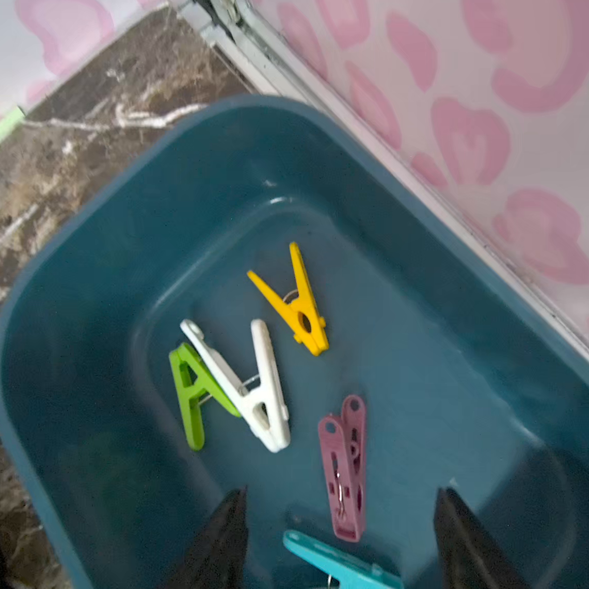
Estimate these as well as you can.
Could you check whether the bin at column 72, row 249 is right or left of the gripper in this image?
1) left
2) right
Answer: 1) left
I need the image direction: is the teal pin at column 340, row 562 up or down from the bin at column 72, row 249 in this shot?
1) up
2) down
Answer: 2) down
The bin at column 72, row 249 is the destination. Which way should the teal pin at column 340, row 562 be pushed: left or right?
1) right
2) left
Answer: 2) left
